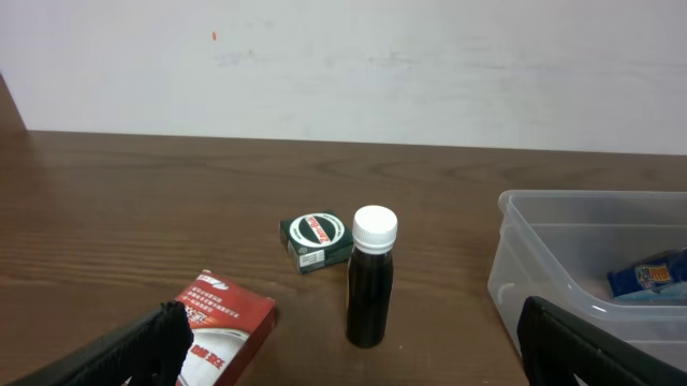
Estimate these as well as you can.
Q1. Am I right that the bottle at pixel <376, 223> is wider than 2 cm?
(a) Yes
(b) No
A1. (a)

Q2. quick check: the bottle at pixel <376, 223> or the small green box at pixel <316, 236> closer to cam?
(a) the bottle
(b) the small green box
A2. (a)

